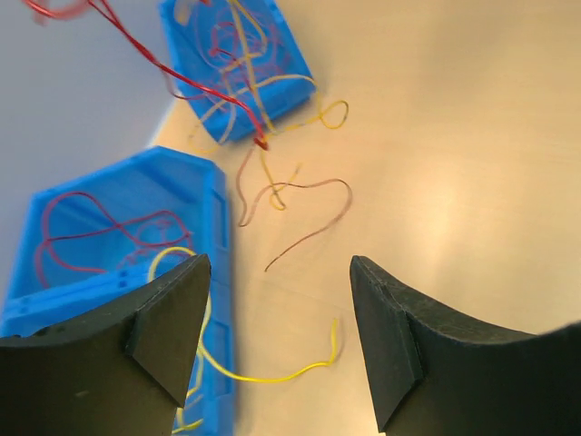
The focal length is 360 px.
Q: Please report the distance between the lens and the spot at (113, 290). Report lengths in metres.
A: 0.335 metres
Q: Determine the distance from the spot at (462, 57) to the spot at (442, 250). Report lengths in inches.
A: 9.8 inches
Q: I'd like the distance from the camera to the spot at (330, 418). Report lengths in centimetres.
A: 32.8 centimetres
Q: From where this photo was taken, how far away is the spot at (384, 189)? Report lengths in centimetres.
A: 39.8 centimetres
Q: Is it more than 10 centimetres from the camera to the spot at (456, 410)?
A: No
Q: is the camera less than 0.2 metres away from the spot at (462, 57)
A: No
